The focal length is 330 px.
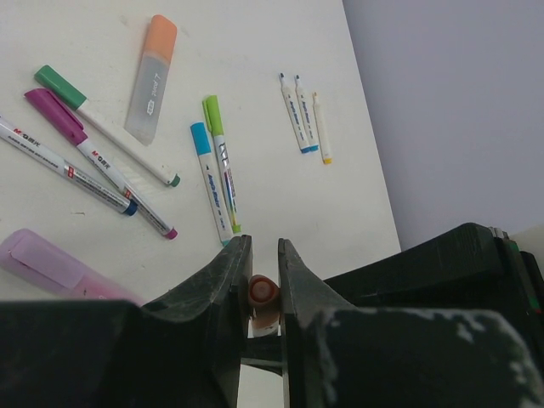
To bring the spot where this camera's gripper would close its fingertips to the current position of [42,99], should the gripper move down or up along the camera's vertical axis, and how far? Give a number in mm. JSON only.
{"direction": "up", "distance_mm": 86}

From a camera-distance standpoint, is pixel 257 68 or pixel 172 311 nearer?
pixel 172 311

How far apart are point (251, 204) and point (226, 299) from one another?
0.943 ft

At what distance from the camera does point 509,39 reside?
56.0cm

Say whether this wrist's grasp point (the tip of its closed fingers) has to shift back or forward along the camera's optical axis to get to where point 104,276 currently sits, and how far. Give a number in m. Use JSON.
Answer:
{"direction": "forward", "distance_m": 0.086}

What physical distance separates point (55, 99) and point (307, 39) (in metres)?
0.409

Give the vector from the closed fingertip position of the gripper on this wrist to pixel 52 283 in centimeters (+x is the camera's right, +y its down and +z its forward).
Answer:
(-13.1, 3.0, 5.0)

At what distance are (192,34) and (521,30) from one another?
550mm

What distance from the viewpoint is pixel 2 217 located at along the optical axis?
0.642 ft

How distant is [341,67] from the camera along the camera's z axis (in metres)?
0.609

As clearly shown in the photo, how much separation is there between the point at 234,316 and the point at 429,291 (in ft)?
0.287

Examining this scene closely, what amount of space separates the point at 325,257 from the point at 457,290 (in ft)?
1.116

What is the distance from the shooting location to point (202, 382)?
2.55 inches

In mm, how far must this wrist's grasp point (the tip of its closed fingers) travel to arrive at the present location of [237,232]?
190

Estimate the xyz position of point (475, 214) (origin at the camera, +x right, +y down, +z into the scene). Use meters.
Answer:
(0.394, 0.015, 0.650)

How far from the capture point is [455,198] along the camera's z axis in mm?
668

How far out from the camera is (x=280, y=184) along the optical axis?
0.412m

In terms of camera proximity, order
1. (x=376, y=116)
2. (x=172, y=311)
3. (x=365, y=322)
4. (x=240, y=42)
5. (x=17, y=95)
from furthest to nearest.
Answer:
(x=376, y=116), (x=240, y=42), (x=17, y=95), (x=172, y=311), (x=365, y=322)

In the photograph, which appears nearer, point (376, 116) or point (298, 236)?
point (298, 236)

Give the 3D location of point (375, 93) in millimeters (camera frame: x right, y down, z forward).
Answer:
(217, -248, 721)

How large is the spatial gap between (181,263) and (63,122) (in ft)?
0.456

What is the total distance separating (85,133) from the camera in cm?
23.9

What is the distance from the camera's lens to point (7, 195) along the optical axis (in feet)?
0.653

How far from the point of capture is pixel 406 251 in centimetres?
14.7

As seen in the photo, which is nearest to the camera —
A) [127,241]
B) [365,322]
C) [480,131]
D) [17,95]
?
[365,322]

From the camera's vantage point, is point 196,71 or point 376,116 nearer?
point 196,71

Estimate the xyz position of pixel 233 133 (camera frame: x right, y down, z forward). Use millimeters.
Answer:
(-46, -80, 361)
